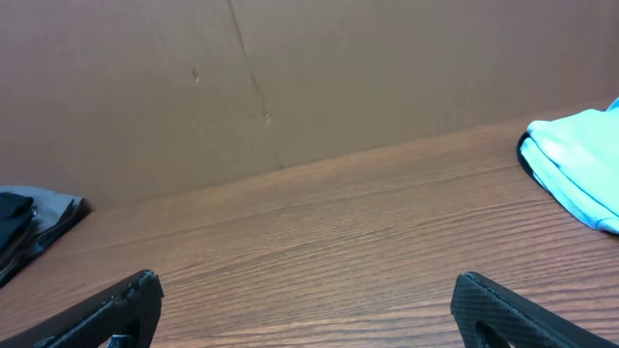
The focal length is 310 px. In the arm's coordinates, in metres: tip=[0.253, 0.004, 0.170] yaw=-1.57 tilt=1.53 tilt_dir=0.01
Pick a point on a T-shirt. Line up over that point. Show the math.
T-shirt: pixel (580, 165)
Going straight down, the gripper lands: below the picture
Gap right in the picture ≈ 0.298 m
Gap up in the picture ≈ 0.275 m
Picture right, in the arm's axes = (cos(yaw), sin(yaw)) = (cos(-1.57), sin(-1.57)) = (0.001, -1.000)
Picture up, in the arm's axes = (-sin(yaw), cos(yaw)) = (1.000, 0.001)
Move = gap right × picture right + gap up × picture up = 0.298 × (0.001, -1.000) + 0.275 × (1.000, 0.001) = (0.275, -0.298) m
New position = tip + move = (0.253, 0.004) + (0.275, -0.298) = (0.528, -0.294) m
Distance to move = √(0.275² + (-0.298)²) = 0.405 m
Lined up before moving (within 0.02 m)? 0.405 ≥ 0.02, so no
